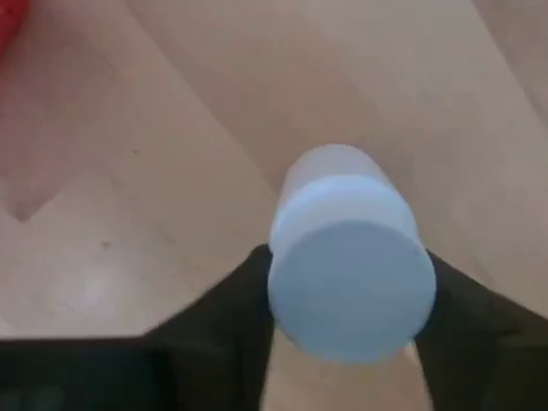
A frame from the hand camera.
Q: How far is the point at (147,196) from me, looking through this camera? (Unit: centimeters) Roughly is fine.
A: 15
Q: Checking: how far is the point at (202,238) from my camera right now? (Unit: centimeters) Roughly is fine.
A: 15
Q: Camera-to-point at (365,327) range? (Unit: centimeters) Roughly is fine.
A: 8
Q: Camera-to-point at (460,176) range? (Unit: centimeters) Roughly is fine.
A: 13
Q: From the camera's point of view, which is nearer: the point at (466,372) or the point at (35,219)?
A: point at (466,372)
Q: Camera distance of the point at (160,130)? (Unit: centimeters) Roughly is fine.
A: 14
